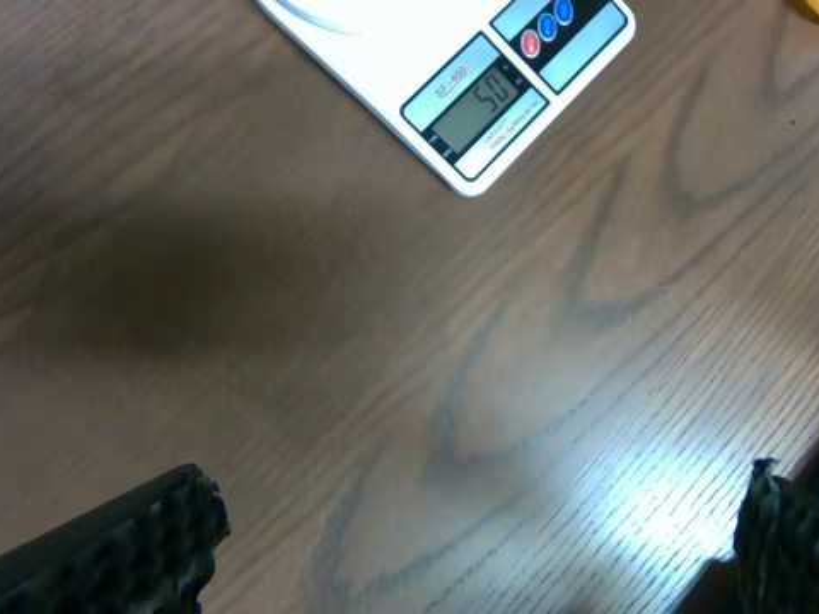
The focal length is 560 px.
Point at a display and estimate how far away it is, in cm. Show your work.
Position in the image: (483, 103)
Opposite edges: (445, 141), (508, 78)
Span in pixels = sqrt((508 - 445)^2 + (141 - 78)^2) = 89 px
True span ≈ 5.1 cm
Distance from the camera = focal length * true span / span in pixels = 560 * 5.1 / 89 = 32.1 cm
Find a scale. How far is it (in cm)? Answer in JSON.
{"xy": [468, 69], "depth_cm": 30.5}
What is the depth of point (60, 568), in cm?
6.3
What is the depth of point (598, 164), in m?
0.330
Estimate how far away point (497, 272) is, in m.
0.315
